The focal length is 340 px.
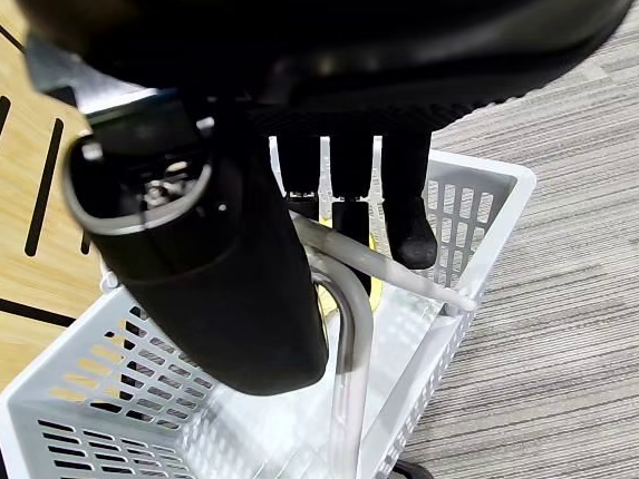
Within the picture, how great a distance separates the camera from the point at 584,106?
728mm

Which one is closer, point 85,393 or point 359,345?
point 359,345

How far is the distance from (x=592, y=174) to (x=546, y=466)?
531 mm

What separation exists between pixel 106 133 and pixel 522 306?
2.145 feet

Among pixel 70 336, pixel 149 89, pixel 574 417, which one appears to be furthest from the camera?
pixel 574 417

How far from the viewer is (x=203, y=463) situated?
1.097ft

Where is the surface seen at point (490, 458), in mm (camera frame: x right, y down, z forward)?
(249, 320, 487)

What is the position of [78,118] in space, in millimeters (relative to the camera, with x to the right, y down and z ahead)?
(-500, -251, 706)

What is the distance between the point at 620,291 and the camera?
54.4 cm

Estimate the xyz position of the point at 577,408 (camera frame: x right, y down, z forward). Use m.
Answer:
(0.380, 0.249, 0.488)

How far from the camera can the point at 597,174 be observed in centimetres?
65.0

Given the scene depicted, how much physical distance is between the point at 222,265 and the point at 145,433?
0.344 metres

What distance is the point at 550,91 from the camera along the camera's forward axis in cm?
76.7

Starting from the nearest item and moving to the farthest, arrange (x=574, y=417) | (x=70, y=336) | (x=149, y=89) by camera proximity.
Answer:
1. (x=149, y=89)
2. (x=70, y=336)
3. (x=574, y=417)

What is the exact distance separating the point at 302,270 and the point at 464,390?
56.5cm

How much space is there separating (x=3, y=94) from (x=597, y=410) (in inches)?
41.13

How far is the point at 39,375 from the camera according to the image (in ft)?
0.833

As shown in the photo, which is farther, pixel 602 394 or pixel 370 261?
pixel 602 394

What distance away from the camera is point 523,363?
531 millimetres

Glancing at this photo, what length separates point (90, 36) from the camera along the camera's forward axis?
0.148 ft

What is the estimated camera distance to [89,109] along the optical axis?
0.054m

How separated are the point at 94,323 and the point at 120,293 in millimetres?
29

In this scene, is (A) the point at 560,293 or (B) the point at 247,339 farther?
(A) the point at 560,293
